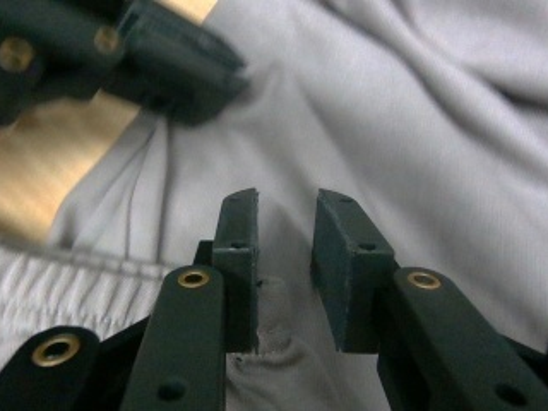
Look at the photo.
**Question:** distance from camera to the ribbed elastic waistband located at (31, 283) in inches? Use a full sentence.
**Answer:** The ribbed elastic waistband located at (31, 283) lies at roughly 4 inches from the camera.

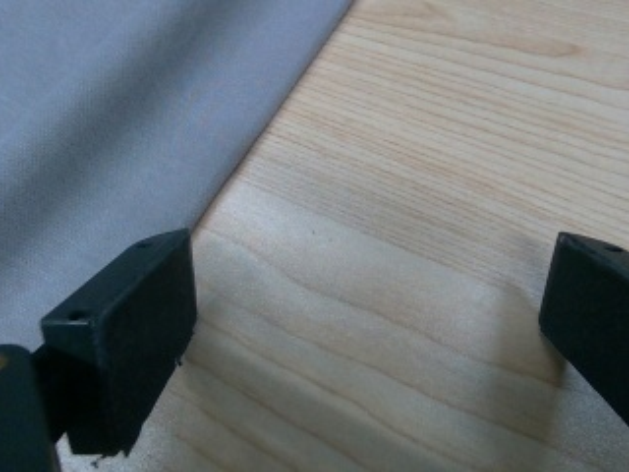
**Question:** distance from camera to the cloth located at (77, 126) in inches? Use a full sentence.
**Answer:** The cloth located at (77, 126) lies at roughly 5 inches from the camera.

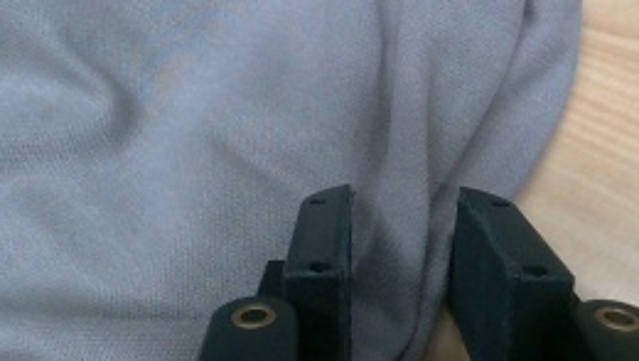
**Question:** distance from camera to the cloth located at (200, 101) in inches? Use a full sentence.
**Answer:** The cloth located at (200, 101) lies at roughly 5 inches from the camera.

